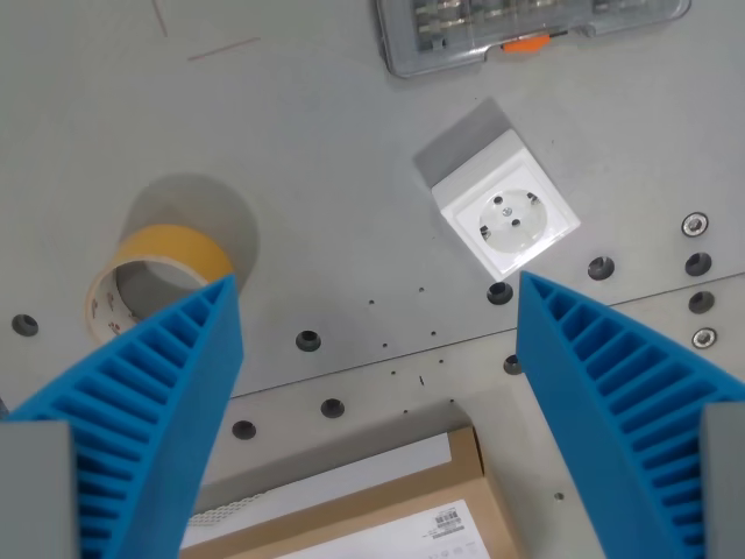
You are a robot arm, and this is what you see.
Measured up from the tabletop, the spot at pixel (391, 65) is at 1.9cm.
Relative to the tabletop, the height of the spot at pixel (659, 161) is 0.0cm.
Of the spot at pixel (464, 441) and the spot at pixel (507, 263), the spot at pixel (464, 441) is lower.
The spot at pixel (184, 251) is 3.4cm above the tabletop.
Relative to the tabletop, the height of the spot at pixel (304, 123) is 0.0cm.
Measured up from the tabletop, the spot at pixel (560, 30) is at 1.8cm.
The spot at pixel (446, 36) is 1.6cm above the tabletop.
